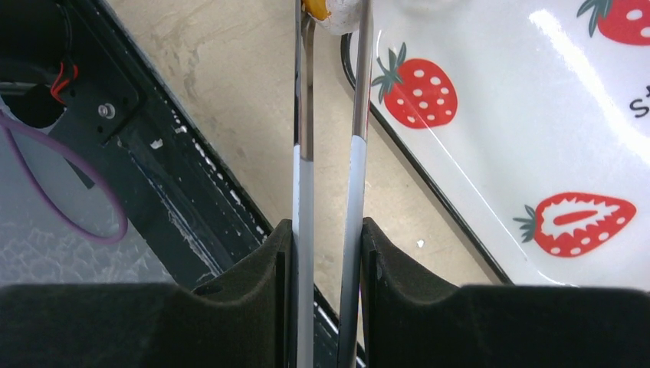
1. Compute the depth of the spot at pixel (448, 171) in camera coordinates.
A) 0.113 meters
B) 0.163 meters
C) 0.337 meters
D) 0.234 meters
D
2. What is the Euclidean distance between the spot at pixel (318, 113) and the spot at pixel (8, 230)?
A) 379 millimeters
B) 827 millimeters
A
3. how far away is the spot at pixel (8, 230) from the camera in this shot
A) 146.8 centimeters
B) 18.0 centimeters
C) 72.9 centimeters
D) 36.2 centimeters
D
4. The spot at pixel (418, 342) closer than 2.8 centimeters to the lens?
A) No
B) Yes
A
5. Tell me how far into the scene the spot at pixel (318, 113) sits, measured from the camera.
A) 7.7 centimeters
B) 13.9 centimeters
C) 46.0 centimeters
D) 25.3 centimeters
D
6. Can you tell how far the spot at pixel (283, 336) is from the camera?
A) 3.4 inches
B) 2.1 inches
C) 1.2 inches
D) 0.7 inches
A
